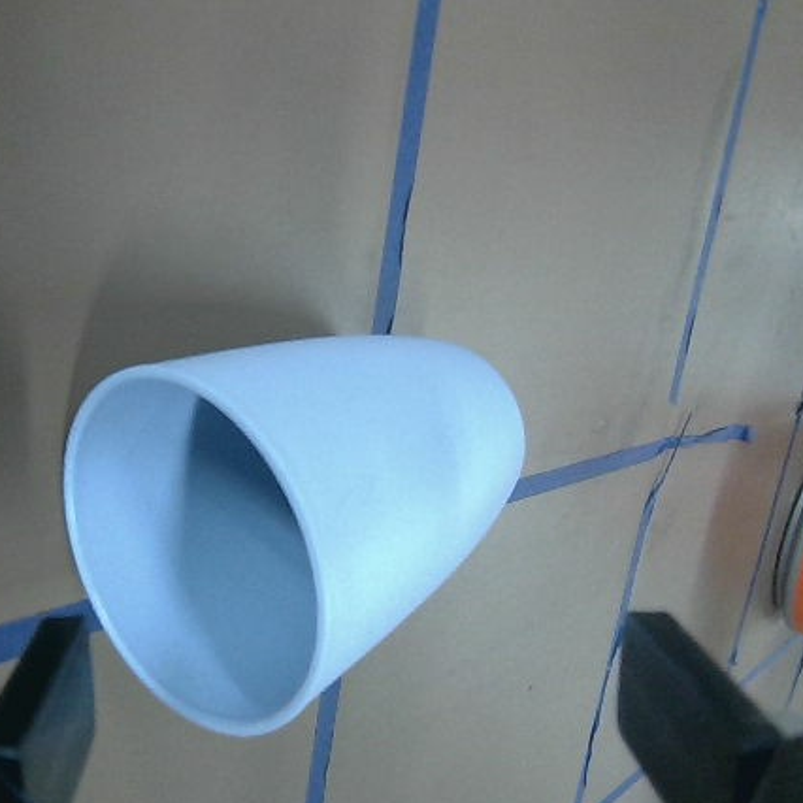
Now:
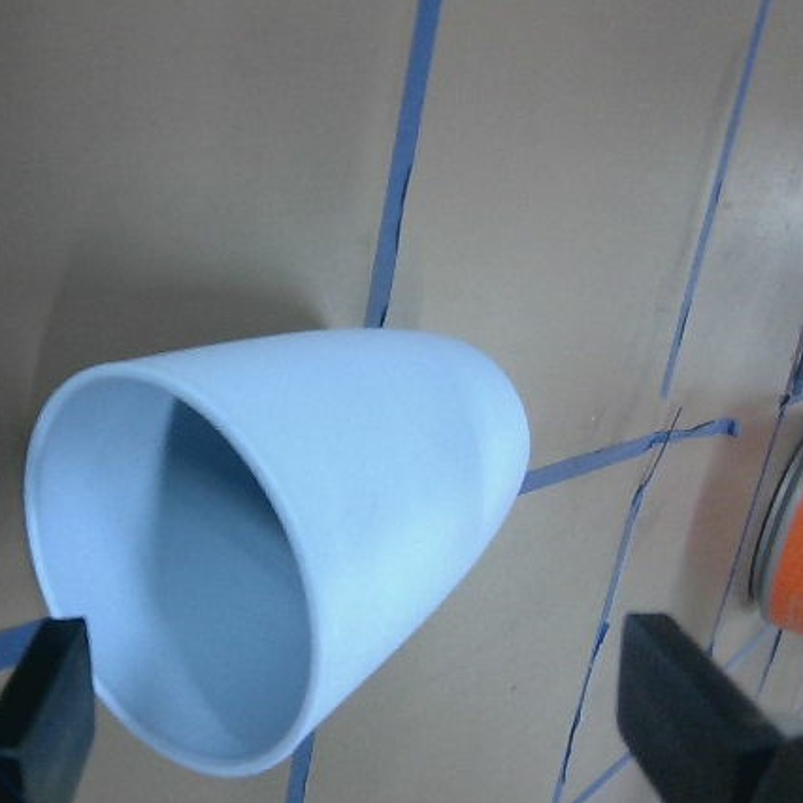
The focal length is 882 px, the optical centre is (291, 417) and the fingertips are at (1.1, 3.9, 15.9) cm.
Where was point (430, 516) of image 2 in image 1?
[428, 501]
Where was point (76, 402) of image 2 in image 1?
[109, 402]
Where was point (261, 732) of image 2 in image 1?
[273, 695]
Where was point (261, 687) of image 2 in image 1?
[276, 653]
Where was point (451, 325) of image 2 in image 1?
[455, 334]
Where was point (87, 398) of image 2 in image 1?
[119, 398]
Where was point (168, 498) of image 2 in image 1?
[192, 490]
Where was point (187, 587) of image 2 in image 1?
[209, 569]
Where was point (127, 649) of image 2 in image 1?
[156, 626]
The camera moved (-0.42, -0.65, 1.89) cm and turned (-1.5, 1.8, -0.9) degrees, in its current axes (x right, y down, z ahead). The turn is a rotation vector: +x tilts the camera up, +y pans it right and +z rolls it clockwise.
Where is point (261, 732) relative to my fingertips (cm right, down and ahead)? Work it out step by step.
In image 1: (273, 695)
Lens distortion: small
Without the rotation = (273, 695) rotated by (1.5, -1.8, 0.9) degrees = (241, 670)
Parallax in y = 670 − 732 = -62 px
Pixels from centre = 670 − 417 = 253 px
Depth = (focal length × move down − pixels from centre × move ahead) / parallax = (882 × (-0.65) − 253 × 1.89) / (-62) = (-573.3 − 478.17) / (-62) = -1051.47 / (-62) = 17.0 cm
Right of the camera = (x − centre x) × depth / focal length = (261 − 291) × 17.0 / 882 = -0.6 cm
Down from the camera = (y − centre y) × depth / focal length = (732 − 417) × 17.0 / 882 = 6.1 cm
Offset = (right, down, depth) − fingertips = (-0.6, 6.1, 17.0) − (1.1, 3.9, 15.9) = (-1.7, 2.2, 1.1) cm
Would the fingertips close on that exact spot? no
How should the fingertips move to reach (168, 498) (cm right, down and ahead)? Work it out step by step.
In image 1: (192, 490)
Lens distortion: small
Without the rotation = (192, 490) rotated by (1.5, -1.8, 0.9) degrees = (163, 465)
Parallax in y = 465 − 498 = -33 px
Pixels from centre = 465 − 417 = 48 px
Depth = (focal length × move down − pixels from centre × move ahead) / parallax = (882 × (-0.65) − 48 × 1.89) / (-33) = (-573.3 − 90.72) / (-33) = -664.02 / (-33) = 20.1 cm
Right of the camera = (x − centre x) × depth / focal length = (168 − 291) × 20.1 / 882 = -2.8 cm
Down from the camera = (y − centre y) × depth / focal length = (498 − 417) × 20.1 / 882 = 1.8 cm
Offset = (right, down, depth) − fingertips = (-2.8, 1.8, 20.1) − (1.1, 3.9, 15.9) = (-3.9, -2.1, 4.2) cm
Would the fingertips close on that exact spot? no
